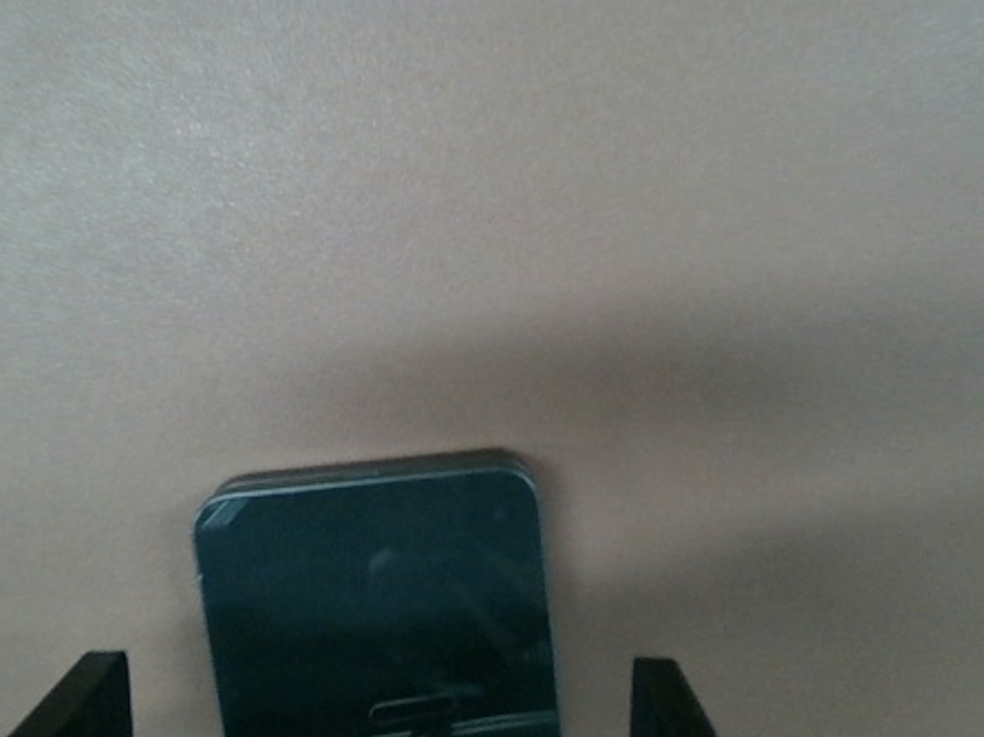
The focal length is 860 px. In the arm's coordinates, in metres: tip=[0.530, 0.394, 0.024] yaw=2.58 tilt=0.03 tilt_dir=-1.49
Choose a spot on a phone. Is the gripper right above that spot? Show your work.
Phone: at (382, 676)
Where the gripper would land: (392, 650)
Gap right in the picture ≈ -0.003 m
Gap up in the picture ≈ -0.005 m
Picture right, in the arm's axes = (cos(yaw), sin(yaw)) = (cos(2.58), sin(2.58)) = (-0.846, 0.533)
Picture up, in the arm's axes = (-sin(yaw), cos(yaw)) = (-0.533, -0.846)
Move = gap right × picture right + gap up × picture up = -0.003 × (-0.846, 0.533) + (-0.005) × (-0.533, -0.846) = (0.005, 0.003) m
Goal = tip + move = (0.530, 0.394) + (0.005, 0.003) = (0.535, 0.397) m
Length of the move = √(0.005² + 0.003²) = 0.006 m
Lined up (within 0.02 m)? 0.006 < 0.02, so yes
